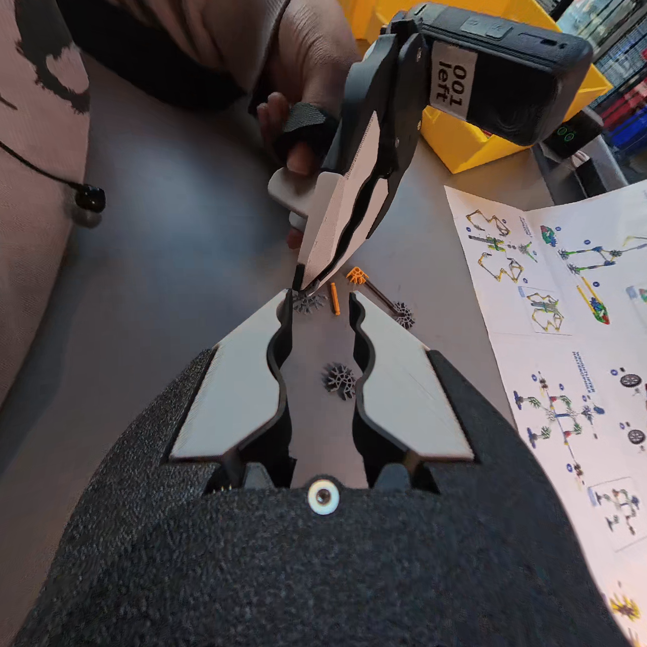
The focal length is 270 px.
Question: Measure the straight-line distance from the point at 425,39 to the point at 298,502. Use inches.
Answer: Roughly 9.3 inches.

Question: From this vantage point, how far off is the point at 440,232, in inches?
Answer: Approximately 11.2 inches.

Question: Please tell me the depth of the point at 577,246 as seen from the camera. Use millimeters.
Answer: I'd estimate 345 millimeters.

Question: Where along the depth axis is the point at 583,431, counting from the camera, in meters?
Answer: I'd say 0.257 meters.

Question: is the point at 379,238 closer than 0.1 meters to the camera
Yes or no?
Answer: no

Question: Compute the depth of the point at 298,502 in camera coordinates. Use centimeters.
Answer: Approximately 5.1 centimeters.

